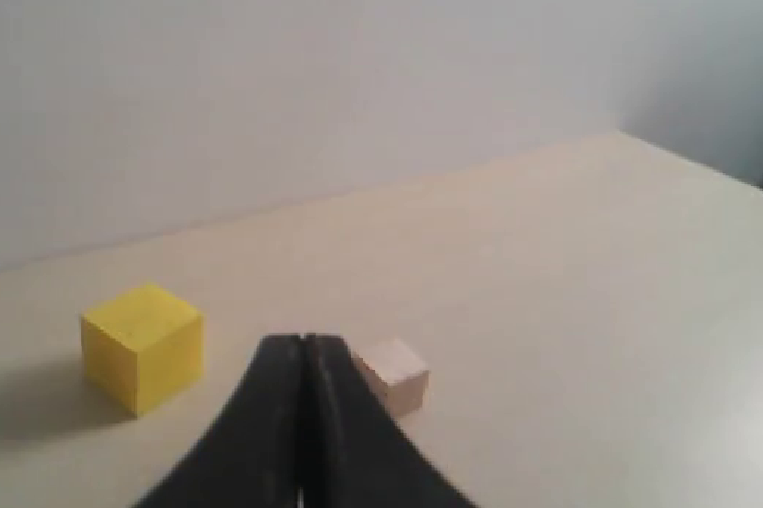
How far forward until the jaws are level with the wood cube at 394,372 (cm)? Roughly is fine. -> It's 33 cm.
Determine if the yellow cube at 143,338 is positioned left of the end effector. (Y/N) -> Y.
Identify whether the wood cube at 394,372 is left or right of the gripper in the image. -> Right, no doubt.
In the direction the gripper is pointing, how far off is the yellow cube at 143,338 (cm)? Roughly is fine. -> Still 32 cm.
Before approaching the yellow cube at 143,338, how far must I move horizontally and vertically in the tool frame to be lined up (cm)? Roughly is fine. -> The gripper should go 11 cm to the left and 18 cm down.
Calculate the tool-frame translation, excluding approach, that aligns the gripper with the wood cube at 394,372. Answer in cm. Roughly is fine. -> To line the gripper up with the wood cube at 394,372 in its own frame, it should move 6 cm to the right and 22 cm down.
